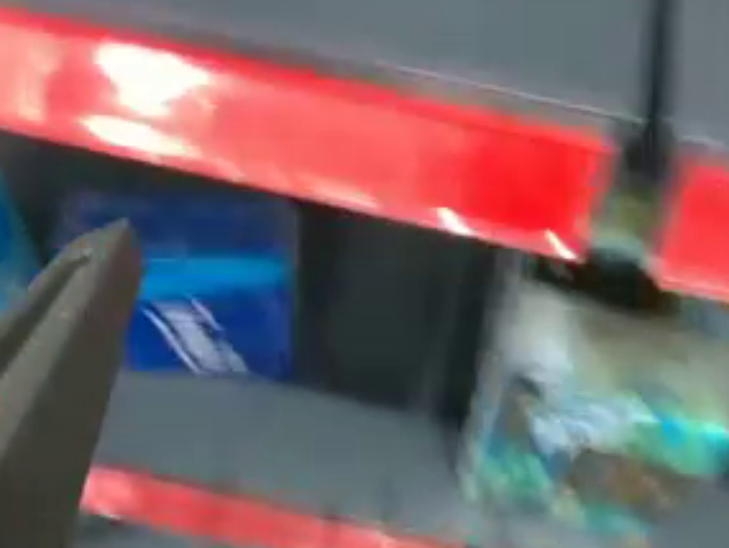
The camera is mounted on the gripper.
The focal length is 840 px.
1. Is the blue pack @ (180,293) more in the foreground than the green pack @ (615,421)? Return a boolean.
False
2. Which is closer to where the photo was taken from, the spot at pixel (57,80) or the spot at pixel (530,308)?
Looks like the spot at pixel (57,80).
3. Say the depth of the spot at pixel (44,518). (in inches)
It's about 3.6 inches away.
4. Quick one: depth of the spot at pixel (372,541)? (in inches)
That's 22.9 inches.
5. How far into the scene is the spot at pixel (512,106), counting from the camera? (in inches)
10.0 inches, roughly.
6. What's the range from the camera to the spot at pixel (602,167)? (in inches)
About 9.8 inches from the camera.
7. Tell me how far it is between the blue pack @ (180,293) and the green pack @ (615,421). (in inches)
Close to 11.2 inches.
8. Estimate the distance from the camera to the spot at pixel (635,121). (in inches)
It's 9.8 inches away.
